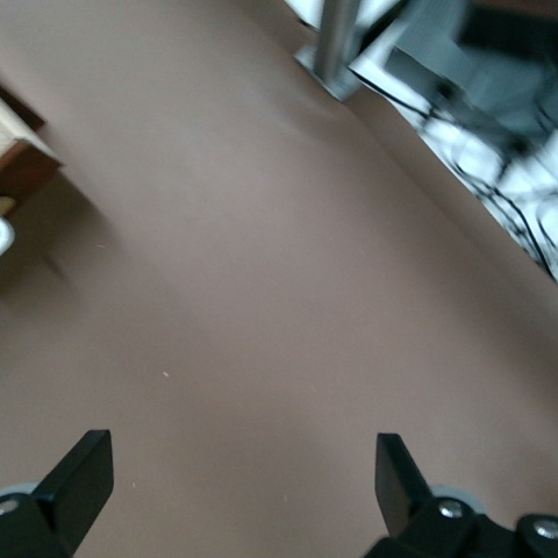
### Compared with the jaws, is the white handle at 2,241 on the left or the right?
Left

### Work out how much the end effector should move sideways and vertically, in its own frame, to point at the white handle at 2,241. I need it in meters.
Left by 0.262 m, up by 0.066 m

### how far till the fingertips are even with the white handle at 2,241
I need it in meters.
0.295 m

